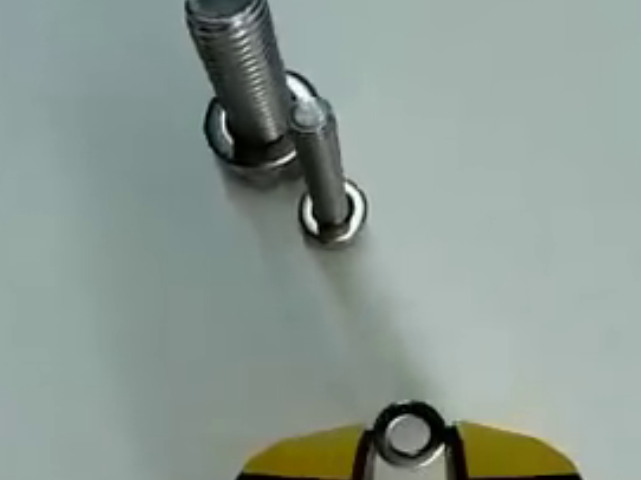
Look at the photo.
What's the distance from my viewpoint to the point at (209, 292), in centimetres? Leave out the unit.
15.3
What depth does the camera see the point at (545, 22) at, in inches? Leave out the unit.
6.9
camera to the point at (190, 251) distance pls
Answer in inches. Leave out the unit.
6.2
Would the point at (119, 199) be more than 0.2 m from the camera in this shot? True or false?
False.
